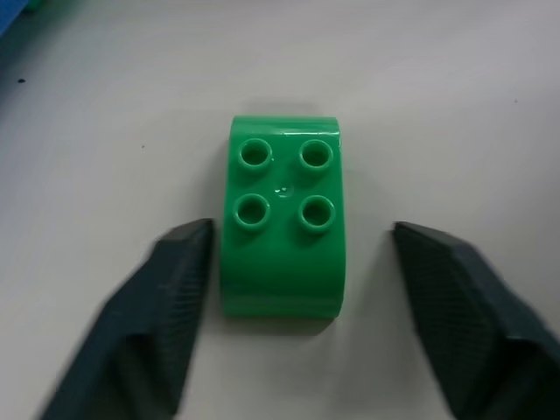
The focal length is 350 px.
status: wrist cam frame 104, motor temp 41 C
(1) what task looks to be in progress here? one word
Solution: Grasping
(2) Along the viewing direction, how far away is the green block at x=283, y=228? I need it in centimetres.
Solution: About 8 centimetres
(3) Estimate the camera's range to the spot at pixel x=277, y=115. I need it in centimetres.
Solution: About 11 centimetres
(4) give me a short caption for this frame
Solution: A toy block with four studs sits on a pale surface between two dark gripper fingers.
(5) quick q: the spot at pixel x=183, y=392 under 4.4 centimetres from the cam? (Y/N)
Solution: N
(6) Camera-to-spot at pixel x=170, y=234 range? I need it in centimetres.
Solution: About 8 centimetres
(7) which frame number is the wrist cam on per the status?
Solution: The wrist cam is on frame 104.
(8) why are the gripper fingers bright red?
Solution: They aren't red, they're black.
